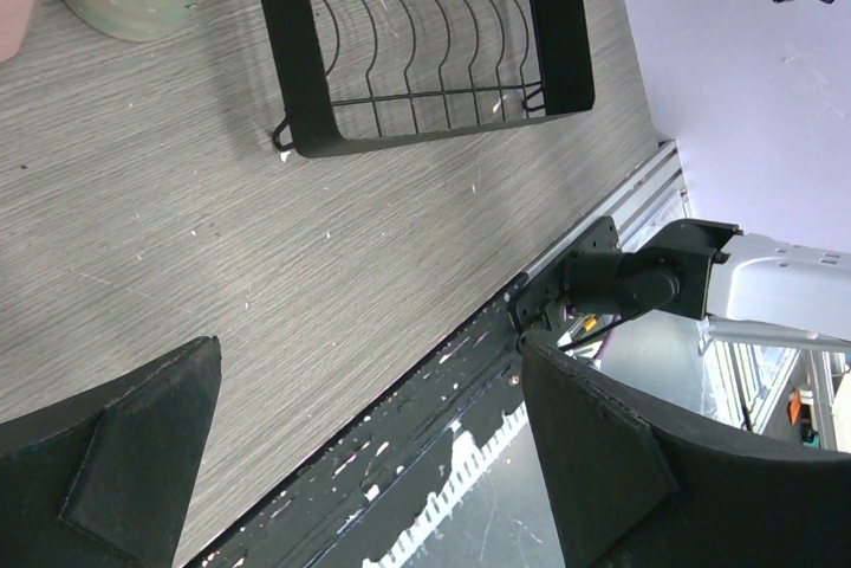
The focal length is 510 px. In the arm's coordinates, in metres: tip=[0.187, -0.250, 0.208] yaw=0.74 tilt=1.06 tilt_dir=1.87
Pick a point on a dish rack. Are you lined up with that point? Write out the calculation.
Dish rack: pixel (404, 71)
Spot straight below the gripper: (175, 327)
Offset right in the picture ~ 0.170 m
Offset up in the picture ~ 0.198 m
Picture right, in the arm's axes = (cos(yaw), sin(yaw)) = (cos(0.74), sin(0.74)) = (0.738, 0.674)
Picture up, in the arm's axes = (-sin(yaw), cos(yaw)) = (-0.674, 0.738)
Move = offset right * picture right + offset up * picture up = 0.170 * (0.738, 0.674) + 0.198 * (-0.674, 0.738) = (-0.008, 0.261) m
Goal = tip + move = (0.187, -0.250) + (-0.008, 0.261) = (0.179, 0.011) m
Length of the move = sqrt((-0.008)**2 + 0.261**2) = 0.261 m
Lined up (within 0.02 m)? 0.261 >= 0.02, so no
